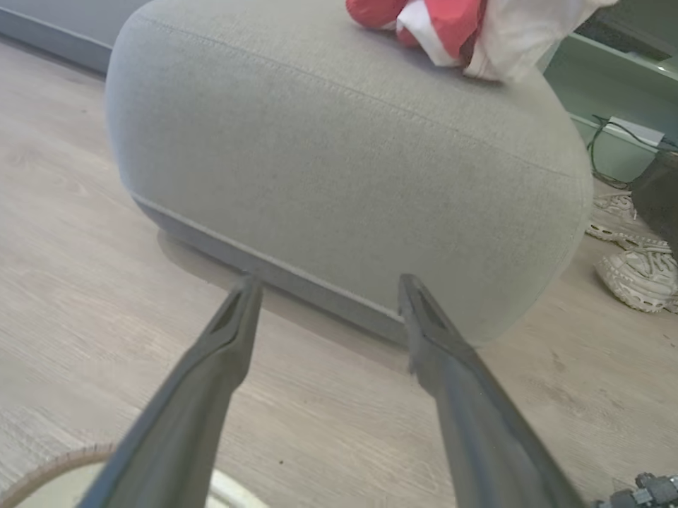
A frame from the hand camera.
- Please tell me the depth of the clothing @ (451,20) as seen from the camera.
1: 3.7 inches
2: 7.9 inches
3: 5.4 inches
4: 11.6 inches
- 4
- Let me know how far beyond the surface at (176,111) the surface at (647,94) sits along the viewing direction.
1: 13.3 inches
2: 36.9 inches
3: 22.2 inches
4: 8.0 inches
- 2
- What's the distance from my viewpoint to the surface at (467,235)?
1: 19.3 inches
2: 13.8 inches
- 2
